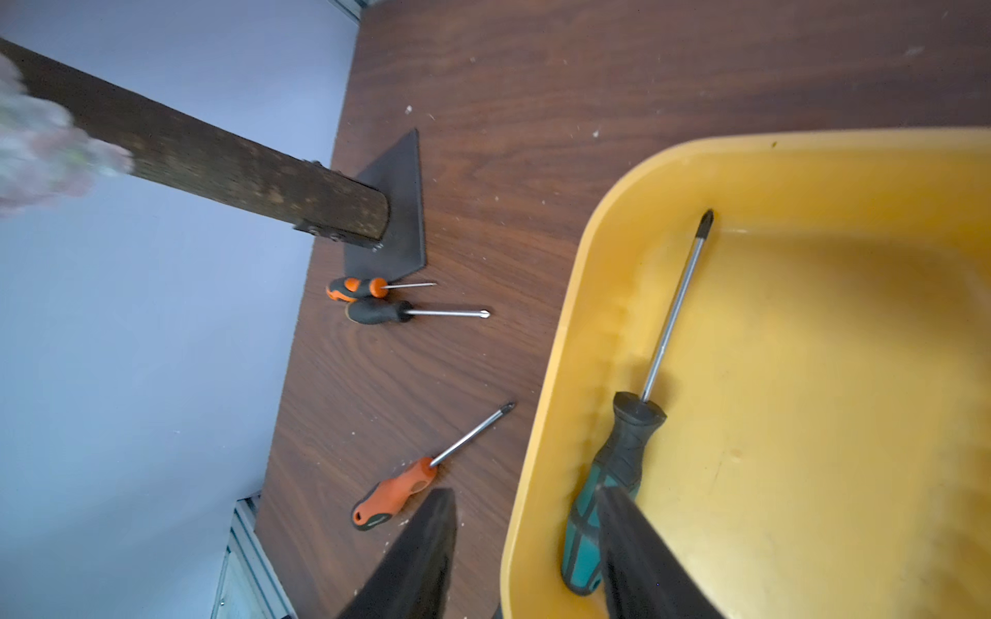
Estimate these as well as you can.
gap fingertips the orange-and-black screwdriver at <349, 289> (centimetres): 33.1
the orange screwdriver at <383, 501> separation from fingertips (centimetres): 25.3
